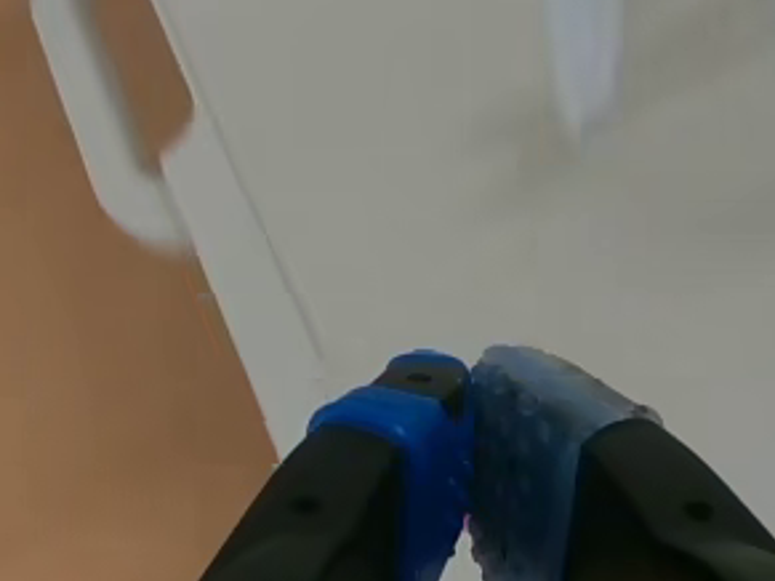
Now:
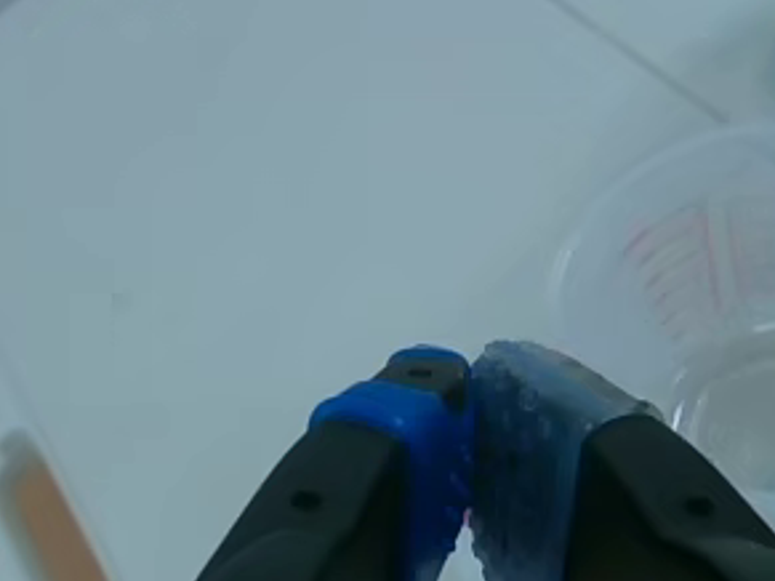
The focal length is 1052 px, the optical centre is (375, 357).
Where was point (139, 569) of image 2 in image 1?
[213, 60]
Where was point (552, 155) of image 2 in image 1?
out of view
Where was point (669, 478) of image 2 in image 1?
on the gripper
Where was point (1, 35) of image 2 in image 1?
out of view
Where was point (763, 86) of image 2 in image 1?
out of view
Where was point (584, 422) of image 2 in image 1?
on the gripper
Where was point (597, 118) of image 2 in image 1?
out of view
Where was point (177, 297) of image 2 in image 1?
out of view
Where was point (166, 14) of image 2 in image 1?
out of view
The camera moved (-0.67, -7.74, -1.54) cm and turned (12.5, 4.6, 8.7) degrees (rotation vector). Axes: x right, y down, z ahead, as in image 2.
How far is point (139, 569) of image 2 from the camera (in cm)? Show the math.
In image 1: (213, 60)
Lens distortion: small
With the camera's turn undone = (213, 60) rotated by (-12.5, -4.6, -8.7) degrees = (107, 327)
Shift in y = 327 - 569 = -242 px
Pixels from centre = 327 - 357 = -30 px
Depth = (focal length * move down - pixels from centre * move ahead) / shift = (1052 * (-7.74) - (-30) * (-1.54)) / (-242) = (-8142.48 - 46.2) / (-242) = -8188.68 / (-242) = 33.8 cm
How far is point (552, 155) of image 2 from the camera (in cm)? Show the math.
In image 1: out of view, so can't triangulate
Estimated depth ~ 36.0 cm
